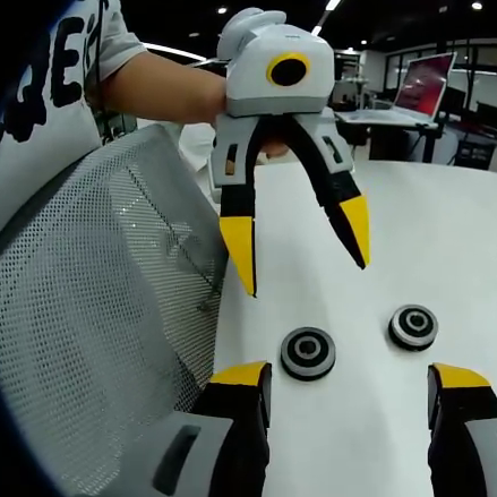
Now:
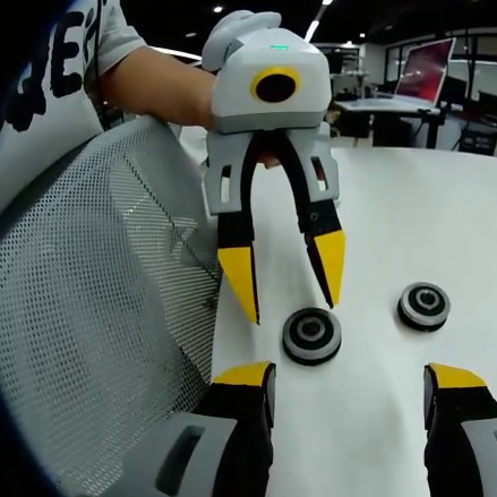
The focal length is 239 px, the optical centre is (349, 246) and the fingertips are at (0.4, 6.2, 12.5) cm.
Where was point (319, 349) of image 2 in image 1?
[314, 366]
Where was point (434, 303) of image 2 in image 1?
[423, 325]
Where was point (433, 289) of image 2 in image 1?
[422, 311]
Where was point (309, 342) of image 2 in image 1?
[306, 360]
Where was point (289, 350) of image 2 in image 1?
[286, 366]
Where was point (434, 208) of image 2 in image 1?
[427, 226]
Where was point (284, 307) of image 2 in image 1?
[282, 325]
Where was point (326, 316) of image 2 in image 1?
[322, 336]
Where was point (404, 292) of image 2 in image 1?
[395, 313]
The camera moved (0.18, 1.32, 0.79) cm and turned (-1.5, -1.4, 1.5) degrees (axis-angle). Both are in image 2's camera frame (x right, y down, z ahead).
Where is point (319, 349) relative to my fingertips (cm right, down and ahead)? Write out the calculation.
In image 1: (314, 366)
Lens distortion: too large to triangulate
Depth ~ 14.8 cm
Right of the camera ~ -2.0 cm
Down from the camera ~ 6.8 cm
From the fingertips = (right, down, depth) - fingertips = (-2.0, 6.8, 14.8) - (0.4, 6.2, 12.5) = (-2.4, 0.6, 2.3) cm
Between the fingers? no
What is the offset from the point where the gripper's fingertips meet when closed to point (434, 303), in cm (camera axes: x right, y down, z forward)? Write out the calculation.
In image 1: (423, 325)
Lens distortion: too large to triangulate
Depth ~ 17.5 cm
Right of the camera ~ 6.6 cm
Down from the camera ~ 4.5 cm
From the fingertips = (right, down, depth) - fingertips = (6.6, 4.5, 17.5) - (0.4, 6.2, 12.5) = (6.2, -1.7, 5.0) cm
Between the fingers? no
